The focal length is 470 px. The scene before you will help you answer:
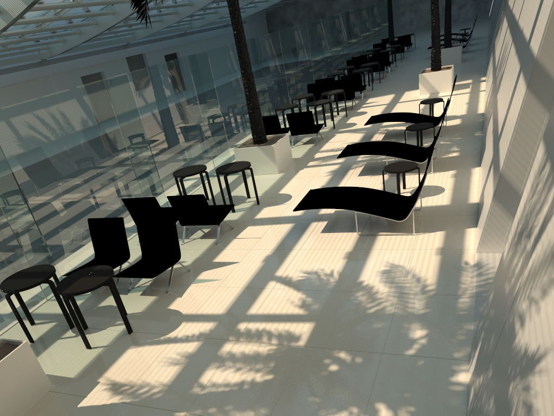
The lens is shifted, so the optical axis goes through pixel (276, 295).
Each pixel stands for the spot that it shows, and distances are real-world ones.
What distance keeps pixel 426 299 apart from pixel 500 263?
1.45m

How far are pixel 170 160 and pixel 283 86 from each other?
7020mm

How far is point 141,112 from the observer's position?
29.3 feet

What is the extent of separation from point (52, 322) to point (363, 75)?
15.9m

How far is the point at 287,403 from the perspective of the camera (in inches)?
170

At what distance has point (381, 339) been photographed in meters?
4.88

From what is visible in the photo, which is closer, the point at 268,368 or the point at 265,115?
the point at 268,368

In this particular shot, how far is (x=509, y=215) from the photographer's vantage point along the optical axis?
5.66 meters

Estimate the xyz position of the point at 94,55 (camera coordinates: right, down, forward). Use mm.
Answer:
(-8994, -11825, 23234)

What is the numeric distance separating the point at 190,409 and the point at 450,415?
233 cm

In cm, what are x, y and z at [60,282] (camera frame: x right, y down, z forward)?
(-261, -16, 569)

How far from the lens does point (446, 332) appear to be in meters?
4.78

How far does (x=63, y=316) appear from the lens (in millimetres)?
6622

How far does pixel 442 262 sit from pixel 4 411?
523cm

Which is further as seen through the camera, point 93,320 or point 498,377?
point 93,320

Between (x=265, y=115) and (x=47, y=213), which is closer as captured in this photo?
(x=47, y=213)

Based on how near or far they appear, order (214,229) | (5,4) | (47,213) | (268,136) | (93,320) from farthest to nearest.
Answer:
(5,4), (268,136), (214,229), (47,213), (93,320)

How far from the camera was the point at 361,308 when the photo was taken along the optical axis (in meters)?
5.44

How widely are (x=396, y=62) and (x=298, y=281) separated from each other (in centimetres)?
2002

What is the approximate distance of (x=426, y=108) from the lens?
13.7 metres

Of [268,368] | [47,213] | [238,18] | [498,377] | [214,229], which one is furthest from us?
[238,18]

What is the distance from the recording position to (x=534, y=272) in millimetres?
2685

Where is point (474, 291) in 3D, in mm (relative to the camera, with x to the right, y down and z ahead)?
(2227, -53, 5326)
